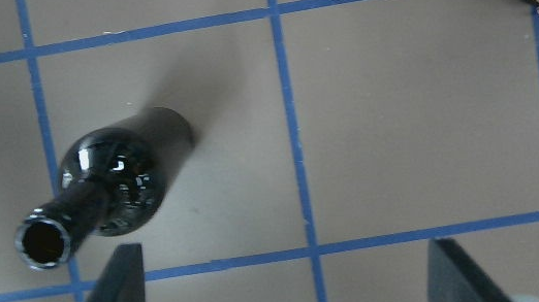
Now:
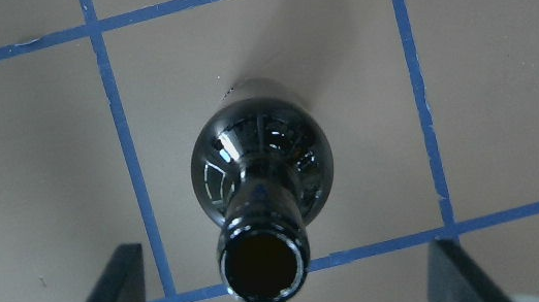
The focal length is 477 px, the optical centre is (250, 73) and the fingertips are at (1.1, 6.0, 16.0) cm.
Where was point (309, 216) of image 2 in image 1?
[143, 219]
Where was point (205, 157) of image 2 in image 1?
[66, 167]
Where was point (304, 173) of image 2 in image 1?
[143, 187]
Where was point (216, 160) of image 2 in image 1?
[71, 170]
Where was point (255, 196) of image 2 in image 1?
[62, 197]
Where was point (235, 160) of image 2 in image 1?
[83, 171]
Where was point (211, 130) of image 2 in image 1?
[77, 146]
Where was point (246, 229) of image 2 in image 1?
[41, 216]
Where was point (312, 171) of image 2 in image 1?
[148, 186]
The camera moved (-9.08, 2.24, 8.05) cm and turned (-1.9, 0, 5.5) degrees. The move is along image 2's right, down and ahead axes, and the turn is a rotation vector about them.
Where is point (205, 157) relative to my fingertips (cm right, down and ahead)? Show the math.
Same point in image 1: (66, 167)
Lens distortion: small
Corrected for the turn = (66, 167) rotated by (1.9, 0, -5.5) degrees = (76, 168)
Disparity in x = 76 - 205 = -129 px
Pixels from centre = 76 - 250 = -174 px
Depth = (focal length * move right - pixels from centre * move ahead) / disparity = (477 * (-9.08) - (-174) * 8.05) / (-129) = (-4331.16 - (-1400.7)) / (-129) = -2930.46 / (-129) = 22.7 cm
Right of the camera = (x - centre x) * depth / focal length = (205 - 250) * 22.7 / 477 = -2.1 cm
Down from the camera = (y - centre y) * depth / focal length = (157 - 73) * 22.7 / 477 = 4.0 cm
From the fingertips = (right, down, depth) - fingertips = (-2.1, 4.0, 22.7) - (1.1, 6.0, 16.0) = (-3.2, -2.0, 6.7) cm
Between the fingers? no
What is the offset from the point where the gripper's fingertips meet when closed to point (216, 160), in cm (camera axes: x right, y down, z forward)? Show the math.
Same point in image 1: (71, 170)
Lens distortion: small
Corrected for the turn = (71, 170) rotated by (1.9, 0, -5.5) degrees = (82, 170)
Disparity in x = 82 - 216 = -134 px
Pixels from centre = 82 - 250 = -168 px
Depth = (focal length * move right - pixels from centre * move ahead) / disparity = (477 * (-9.08) - (-168) * 8.05) / (-134) = (-4331.16 - (-1352.4)) / (-134) = -2978.76 / (-134) = 22.2 cm
Right of the camera = (x - centre x) * depth / focal length = (216 - 250) * 22.2 / 477 = -1.6 cm
Down from the camera = (y - centre y) * depth / focal length = (160 - 73) * 22.2 / 477 = 4.0 cm
From the fingertips = (right, down, depth) - fingertips = (-1.6, 4.0, 22.2) - (1.1, 6.0, 16.0) = (-2.7, -2.0, 6.2) cm
Between the fingers? no
